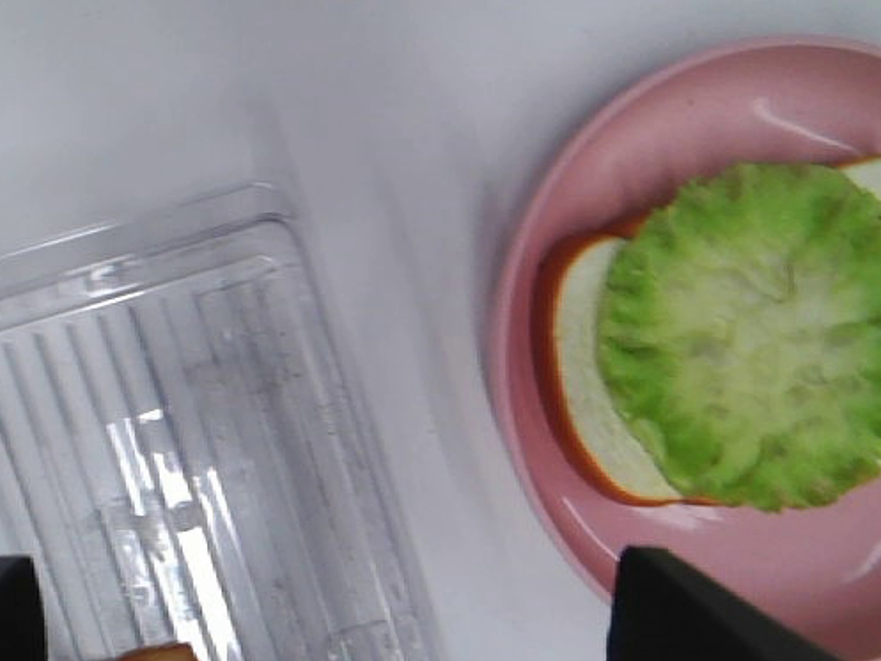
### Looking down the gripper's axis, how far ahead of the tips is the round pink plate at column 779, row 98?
About 21.6 centimeters, forward only.

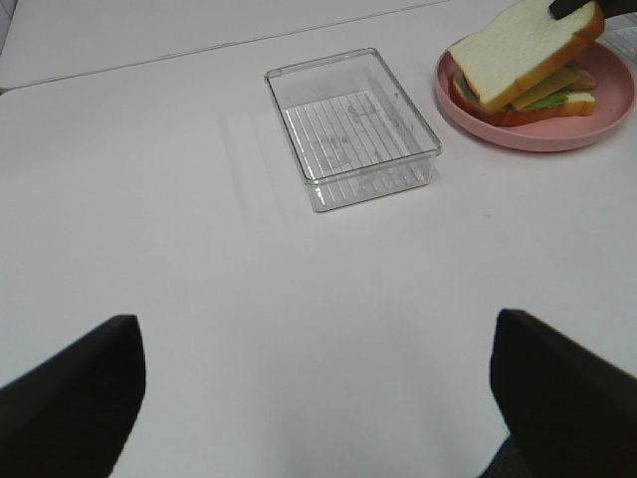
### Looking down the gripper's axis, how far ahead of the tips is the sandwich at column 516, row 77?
About 40.1 centimeters, forward only.

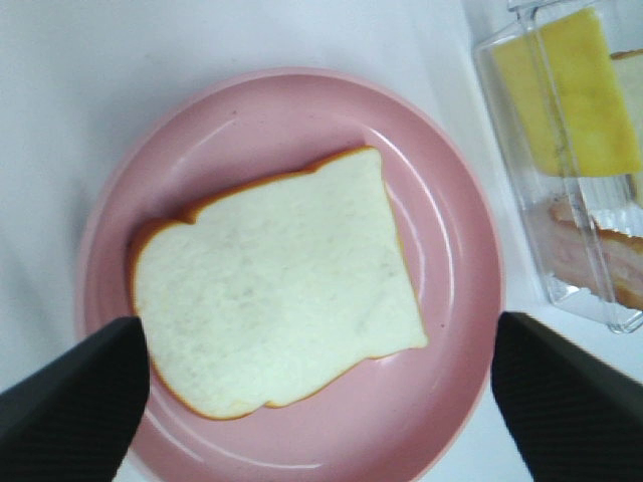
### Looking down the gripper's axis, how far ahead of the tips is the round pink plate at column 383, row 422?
About 11.0 centimeters, forward only.

